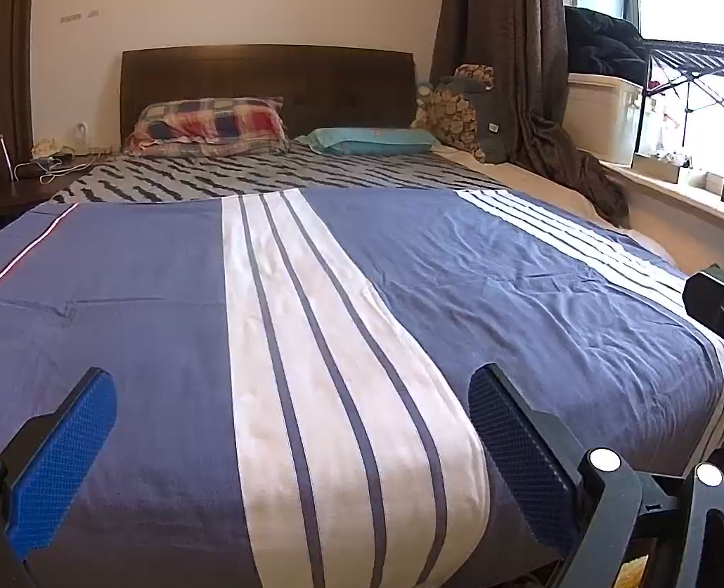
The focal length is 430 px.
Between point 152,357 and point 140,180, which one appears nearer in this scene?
point 152,357

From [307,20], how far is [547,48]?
3.828 ft

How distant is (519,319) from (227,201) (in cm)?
74.1

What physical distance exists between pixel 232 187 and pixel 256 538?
40.14 inches

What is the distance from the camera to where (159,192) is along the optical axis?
106.6 cm

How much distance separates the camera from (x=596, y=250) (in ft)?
2.705

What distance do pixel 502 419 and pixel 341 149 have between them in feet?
5.549

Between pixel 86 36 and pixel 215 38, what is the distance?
678mm

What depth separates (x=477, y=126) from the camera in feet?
5.764

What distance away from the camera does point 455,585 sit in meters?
0.418

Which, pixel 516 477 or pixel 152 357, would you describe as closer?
pixel 516 477

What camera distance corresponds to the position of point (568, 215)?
1.067 m

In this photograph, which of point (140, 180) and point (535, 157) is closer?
point (140, 180)

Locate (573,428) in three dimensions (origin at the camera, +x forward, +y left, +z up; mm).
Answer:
(373, -209, -133)

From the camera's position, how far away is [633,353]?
0.467 metres

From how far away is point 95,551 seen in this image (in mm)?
247

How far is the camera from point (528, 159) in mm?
1574

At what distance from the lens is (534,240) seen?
865 millimetres

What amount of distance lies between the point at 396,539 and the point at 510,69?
177.2 cm

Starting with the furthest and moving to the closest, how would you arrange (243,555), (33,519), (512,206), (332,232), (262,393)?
(512,206) → (332,232) → (262,393) → (243,555) → (33,519)

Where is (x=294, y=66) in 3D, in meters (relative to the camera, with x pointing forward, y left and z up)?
(1.849, 0.296, 1.085)

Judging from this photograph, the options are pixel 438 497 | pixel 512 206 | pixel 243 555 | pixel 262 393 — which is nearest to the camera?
pixel 243 555

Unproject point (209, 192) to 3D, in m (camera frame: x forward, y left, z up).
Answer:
(1.096, 0.408, 0.272)
